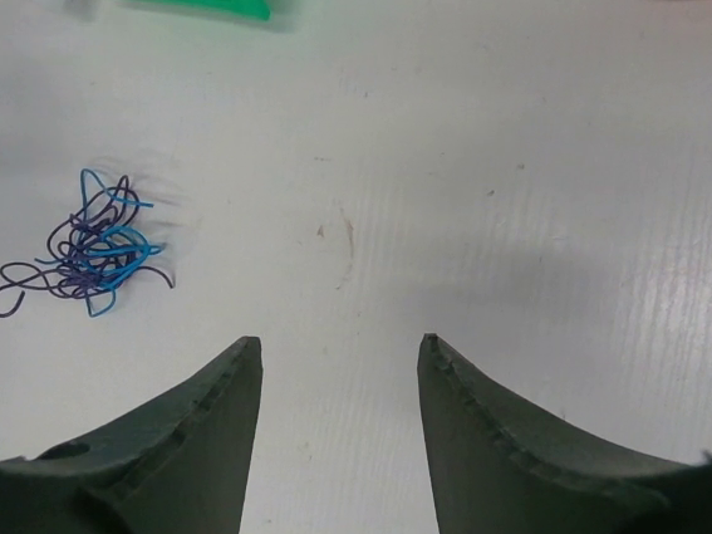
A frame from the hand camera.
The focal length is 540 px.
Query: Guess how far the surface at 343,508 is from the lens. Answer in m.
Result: 0.279 m
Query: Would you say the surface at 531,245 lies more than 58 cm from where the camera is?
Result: nope
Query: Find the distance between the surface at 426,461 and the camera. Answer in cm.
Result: 26.0 cm
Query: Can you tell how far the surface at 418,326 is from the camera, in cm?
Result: 25.8 cm
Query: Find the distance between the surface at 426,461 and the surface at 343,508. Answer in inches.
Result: 2.1 in
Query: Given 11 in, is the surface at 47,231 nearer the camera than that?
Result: nope
